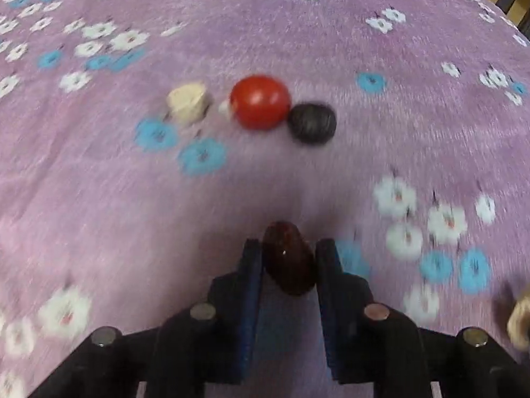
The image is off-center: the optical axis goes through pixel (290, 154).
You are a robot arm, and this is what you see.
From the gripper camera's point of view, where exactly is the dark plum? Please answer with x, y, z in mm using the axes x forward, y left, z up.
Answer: (161, -13, 20)
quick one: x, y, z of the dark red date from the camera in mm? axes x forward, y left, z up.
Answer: (111, -1, -36)
